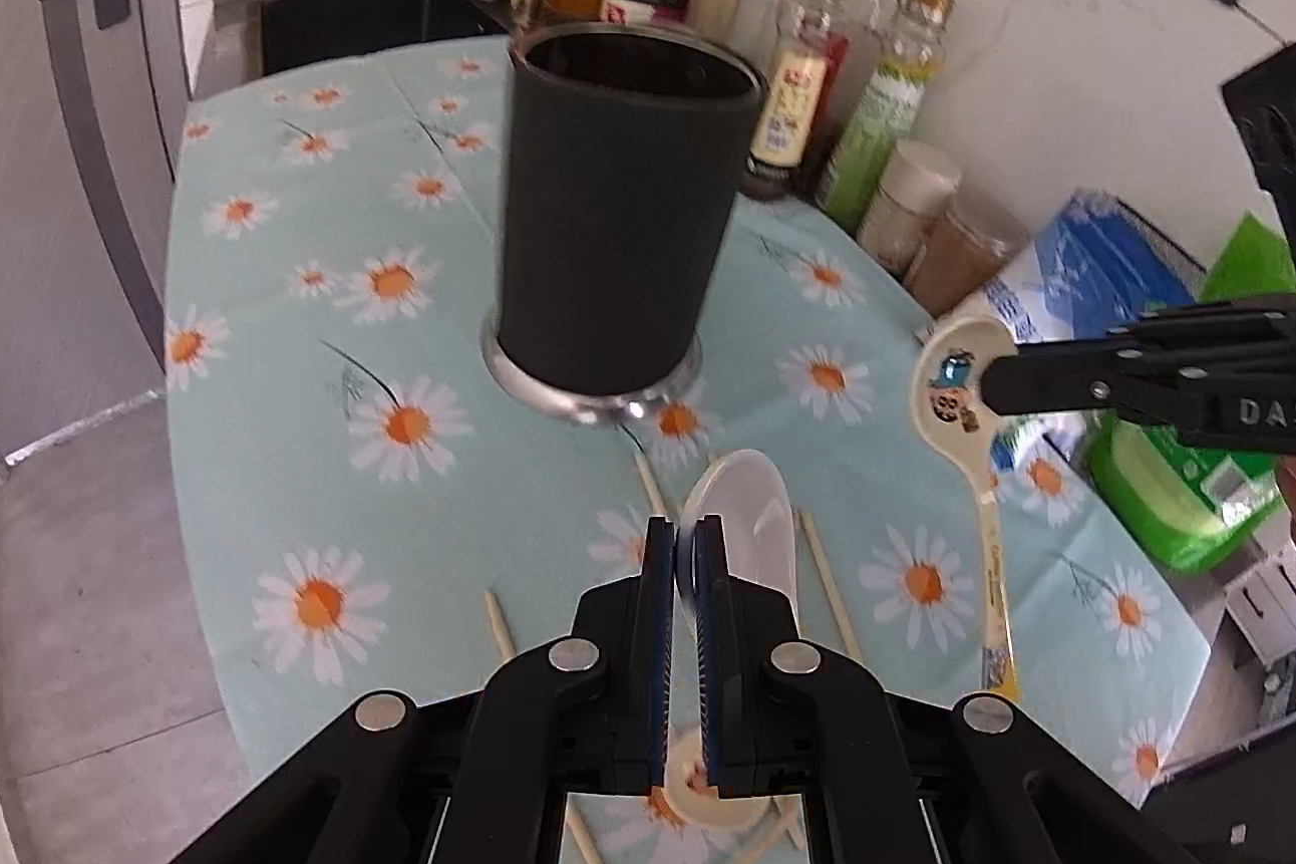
For the spoon @ (955, 422) versus the daisy-print cloth @ (359, 478), the deeper object is the daisy-print cloth.
The estimated width of the black cup @ (626, 124) is 9.4 cm.
